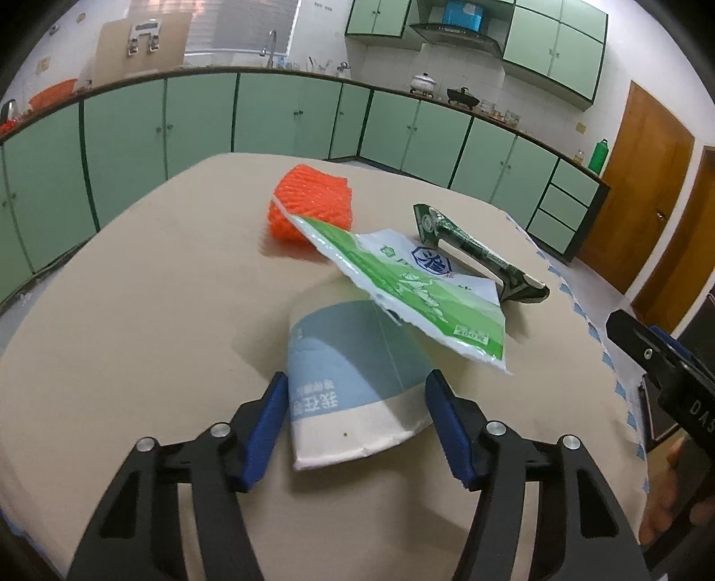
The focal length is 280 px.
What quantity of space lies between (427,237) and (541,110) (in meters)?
2.620

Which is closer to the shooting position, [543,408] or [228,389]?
[228,389]

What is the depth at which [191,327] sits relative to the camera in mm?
143

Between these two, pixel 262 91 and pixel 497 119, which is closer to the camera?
pixel 262 91

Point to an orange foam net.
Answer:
(313, 206)

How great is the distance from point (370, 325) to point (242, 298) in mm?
95

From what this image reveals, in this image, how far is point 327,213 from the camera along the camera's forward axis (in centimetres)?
20.9

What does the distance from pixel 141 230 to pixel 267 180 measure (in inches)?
7.14

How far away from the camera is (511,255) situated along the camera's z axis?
0.301m

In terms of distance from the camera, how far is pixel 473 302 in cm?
13.7

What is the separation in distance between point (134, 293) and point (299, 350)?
5.65 inches

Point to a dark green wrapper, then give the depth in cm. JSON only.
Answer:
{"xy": [478, 255], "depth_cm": 20.0}

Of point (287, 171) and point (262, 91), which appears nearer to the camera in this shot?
point (287, 171)

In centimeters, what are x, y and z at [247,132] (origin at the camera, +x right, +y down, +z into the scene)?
(-65.7, -102.2, 130.0)

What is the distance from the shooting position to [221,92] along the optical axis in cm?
98.8

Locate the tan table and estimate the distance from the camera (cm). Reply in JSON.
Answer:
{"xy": [134, 313], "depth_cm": 13.8}

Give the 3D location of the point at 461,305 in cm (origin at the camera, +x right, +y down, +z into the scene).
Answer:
(5.0, 0.1, 12.6)

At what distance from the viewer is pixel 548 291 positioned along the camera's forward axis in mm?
174

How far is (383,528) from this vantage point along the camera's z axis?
0.288ft

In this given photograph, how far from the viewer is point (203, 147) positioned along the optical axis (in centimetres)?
113.2
